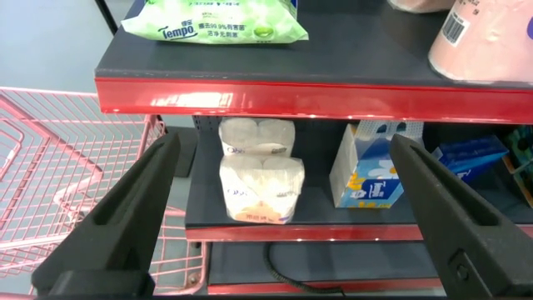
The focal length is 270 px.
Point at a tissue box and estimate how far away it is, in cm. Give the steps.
Pixel: (261, 179)
Edges: (222, 186), (300, 191)
Span in the image = √((300 − 222)² + (191 − 186)²) = 78 px
Real span ≈ 16.1 cm
Distance = focal length × real span ÷ span in the image = 270 × 16.1 ÷ 78 = 55.7 cm
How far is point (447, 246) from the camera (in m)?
0.088
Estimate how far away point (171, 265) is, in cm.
106.9
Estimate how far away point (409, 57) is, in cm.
33.6
